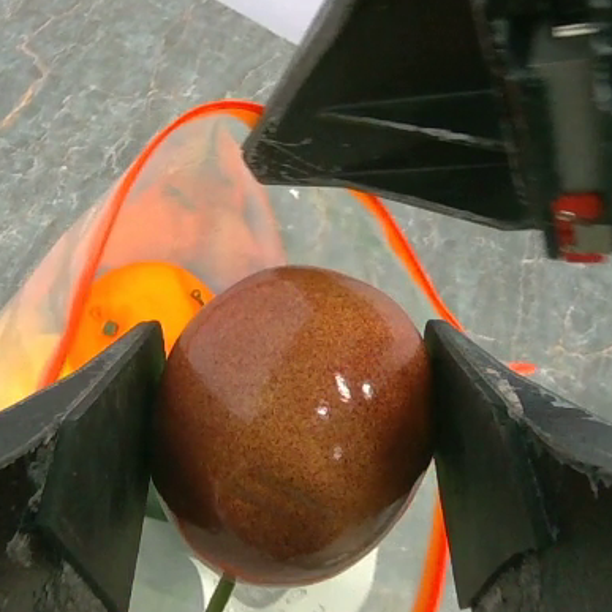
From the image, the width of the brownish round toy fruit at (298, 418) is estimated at 2 in.
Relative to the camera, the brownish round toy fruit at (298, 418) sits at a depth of 4 in.
